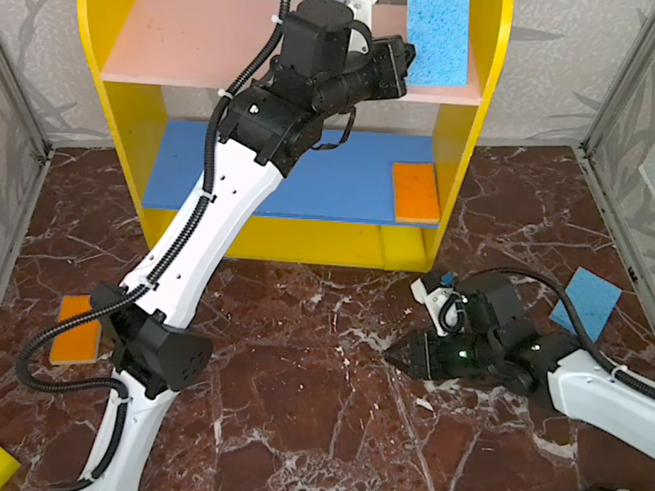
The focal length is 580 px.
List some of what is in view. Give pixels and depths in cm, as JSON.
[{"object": "yellow orange sponge", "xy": [414, 185], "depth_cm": 95.9}]
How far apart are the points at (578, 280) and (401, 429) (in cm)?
42.5
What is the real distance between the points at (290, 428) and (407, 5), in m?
0.620
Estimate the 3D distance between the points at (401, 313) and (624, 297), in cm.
38.7
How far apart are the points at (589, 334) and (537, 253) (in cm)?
17.6
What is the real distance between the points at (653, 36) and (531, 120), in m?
0.274
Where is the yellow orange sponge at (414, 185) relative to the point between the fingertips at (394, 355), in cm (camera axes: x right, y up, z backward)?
5.1, 25.5, -9.7
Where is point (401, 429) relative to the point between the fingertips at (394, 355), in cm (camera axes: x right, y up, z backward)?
1.1, -11.1, -0.1
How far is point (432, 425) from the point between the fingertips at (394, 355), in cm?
12.2
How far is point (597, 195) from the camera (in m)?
1.185
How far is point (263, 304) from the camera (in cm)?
99.8
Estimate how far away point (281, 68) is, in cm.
57.7
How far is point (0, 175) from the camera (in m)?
1.132
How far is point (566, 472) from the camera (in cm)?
82.7
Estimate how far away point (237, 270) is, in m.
1.044
